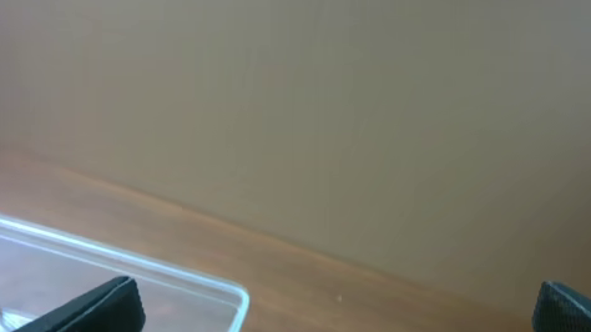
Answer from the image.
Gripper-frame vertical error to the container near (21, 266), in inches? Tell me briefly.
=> Move the gripper 7.7 inches down.
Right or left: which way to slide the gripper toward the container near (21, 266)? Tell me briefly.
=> My answer: left.
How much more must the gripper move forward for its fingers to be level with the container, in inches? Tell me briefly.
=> 9.3 inches forward.
